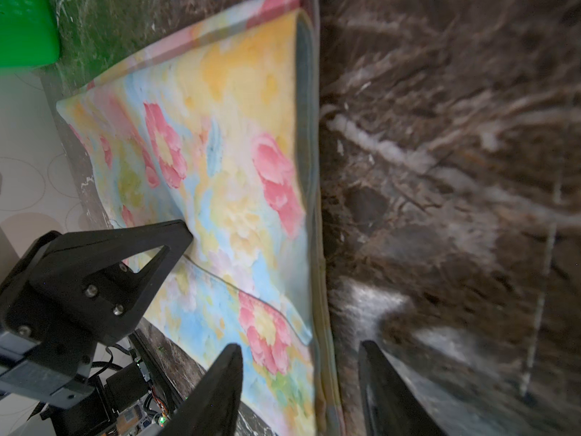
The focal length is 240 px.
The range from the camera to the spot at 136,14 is 6.5 in.
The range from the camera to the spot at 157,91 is 5.4 in.
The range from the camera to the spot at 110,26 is 7.8 in.
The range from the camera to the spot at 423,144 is 2.7 in.
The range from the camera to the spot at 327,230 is 4.0 in.
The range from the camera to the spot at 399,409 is 2.4 in.
